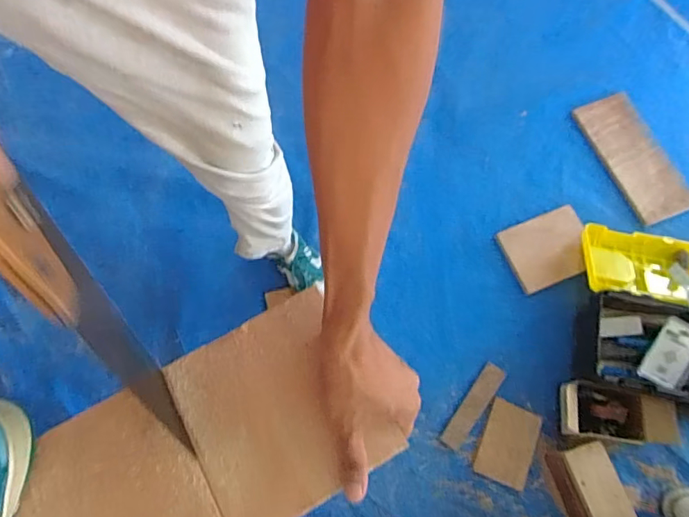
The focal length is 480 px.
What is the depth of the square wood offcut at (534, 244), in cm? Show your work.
Edge pixels: (505, 257), (583, 224)
Real size ~ 21.4 cm
Size in pixels = sqrt((583 - 505)**2 + (257 - 224)**2) = 85 px
Depth = focal length * real size / size in pixels = 480 * 21.4 / 85 = 120.8 cm
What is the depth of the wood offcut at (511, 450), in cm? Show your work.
Edge pixels: (522, 407), (495, 481)
Real size ~ 17.7 cm
Size in pixels = sqrt((522 - 495)**2 + (481 - 407)**2) = 79 px
Depth = focal length * real size / size in pixels = 480 * 17.7 / 79 = 107.5 cm
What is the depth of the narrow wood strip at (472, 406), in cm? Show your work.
Edge pixels: (498, 366), (447, 447)
Real size ~ 22.5 cm
Size in pixels = sqrt((498 - 447)**2 + (447 - 366)**2) = 96 px
Depth = focal length * real size / size in pixels = 480 * 22.5 / 96 = 112.5 cm
